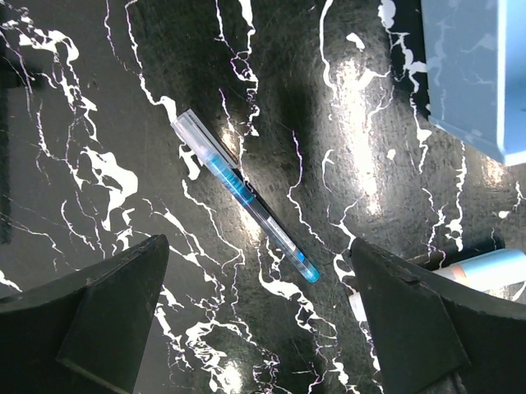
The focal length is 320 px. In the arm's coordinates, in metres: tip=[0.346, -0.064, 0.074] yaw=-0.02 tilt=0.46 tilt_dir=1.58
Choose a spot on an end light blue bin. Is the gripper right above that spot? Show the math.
End light blue bin: pixel (473, 37)
Where the gripper would land: (262, 191)
Gap right in the picture ≈ 0.079 m
Gap up in the picture ≈ 0.087 m
Picture right, in the arm's axes = (cos(yaw), sin(yaw)) = (cos(-0.02), sin(-0.02)) = (1.000, -0.020)
Picture up, in the arm's axes = (-sin(yaw), cos(yaw)) = (0.020, 1.000)
Move = gap right × picture right + gap up × picture up = 0.079 × (1.000, -0.020) + 0.087 × (0.020, 1.000) = (0.081, 0.085) m
Target = tip + move = (0.346, -0.064) + (0.081, 0.085) = (0.427, 0.021) m
Length of the move = √(0.081² + 0.085²) = 0.117 m
Lined up (within 0.02 m)? 0.117 ≥ 0.02, so no
